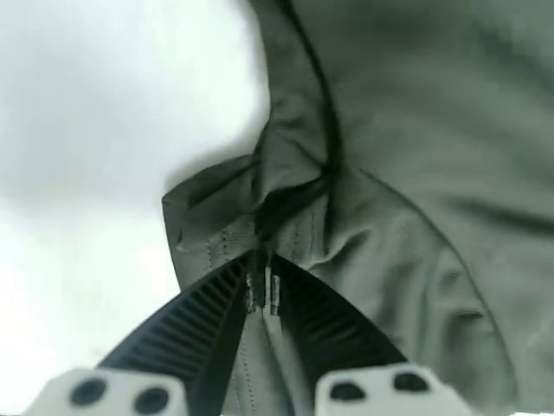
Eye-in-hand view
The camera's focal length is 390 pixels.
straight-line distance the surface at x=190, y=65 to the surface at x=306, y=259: 3.0 inches.
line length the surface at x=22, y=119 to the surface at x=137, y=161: 1.5 inches.
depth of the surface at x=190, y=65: 4.9 inches.
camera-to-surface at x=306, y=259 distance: 5.5 inches.
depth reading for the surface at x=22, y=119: 5.1 inches.
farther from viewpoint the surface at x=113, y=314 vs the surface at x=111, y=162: The surface at x=113, y=314.
